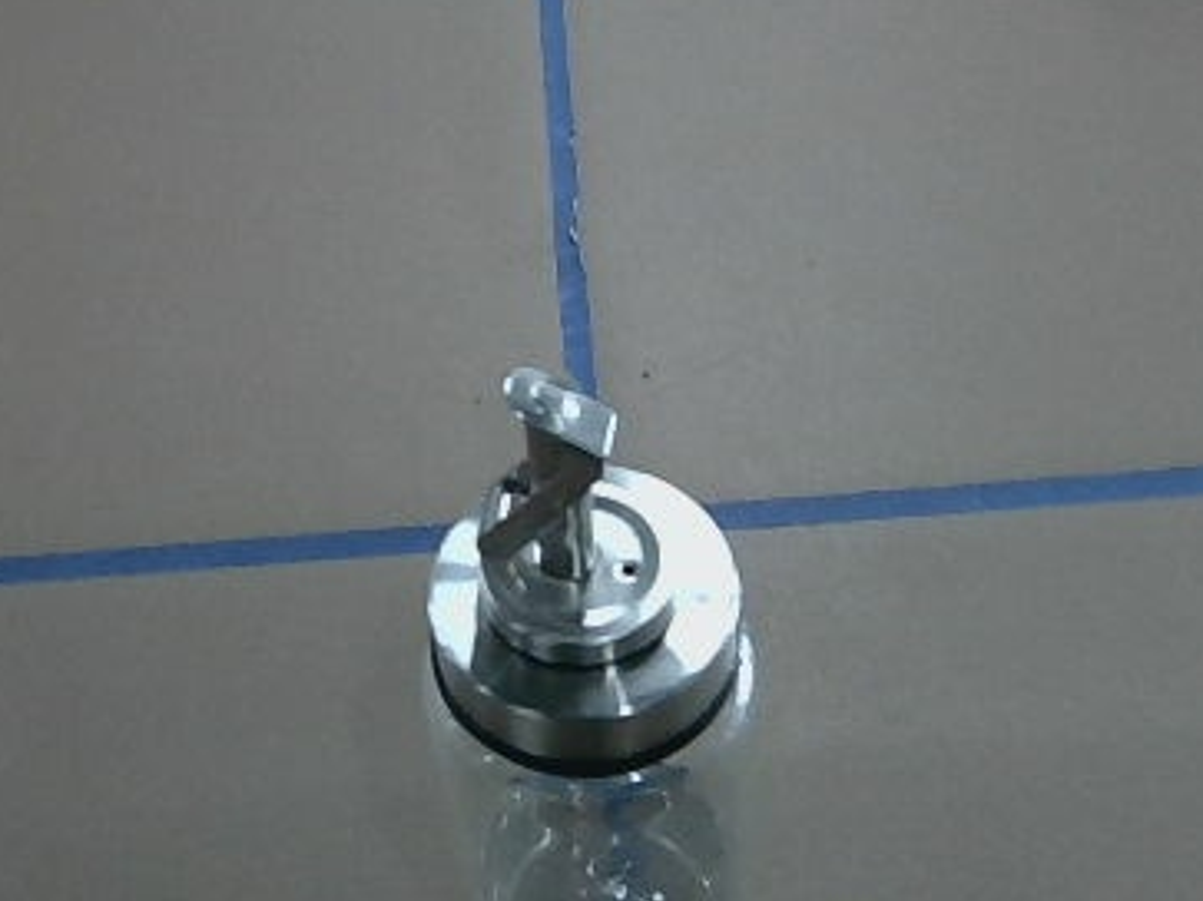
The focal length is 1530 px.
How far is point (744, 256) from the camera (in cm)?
52.3
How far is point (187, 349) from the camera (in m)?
0.51
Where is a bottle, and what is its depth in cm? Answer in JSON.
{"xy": [584, 601], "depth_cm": 24.1}
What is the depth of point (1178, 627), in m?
0.43
